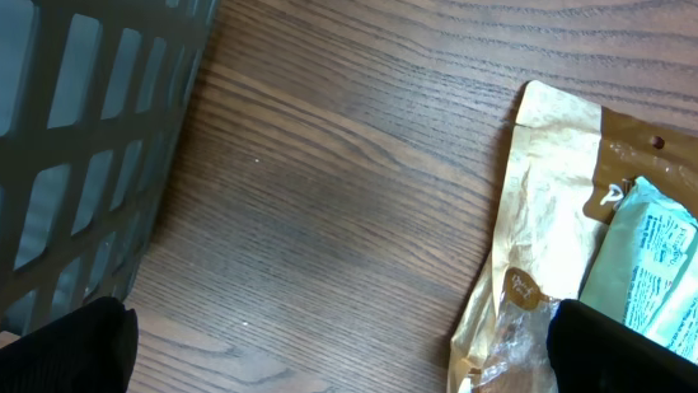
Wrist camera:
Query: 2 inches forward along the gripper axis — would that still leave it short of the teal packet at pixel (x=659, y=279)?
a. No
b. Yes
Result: b.
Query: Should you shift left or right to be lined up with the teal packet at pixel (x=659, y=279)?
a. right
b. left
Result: a.
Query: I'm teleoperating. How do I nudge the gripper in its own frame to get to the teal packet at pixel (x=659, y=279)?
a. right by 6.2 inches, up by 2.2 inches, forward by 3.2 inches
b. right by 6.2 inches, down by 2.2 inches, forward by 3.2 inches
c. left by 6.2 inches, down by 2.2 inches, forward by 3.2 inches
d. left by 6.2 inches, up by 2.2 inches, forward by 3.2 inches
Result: b.
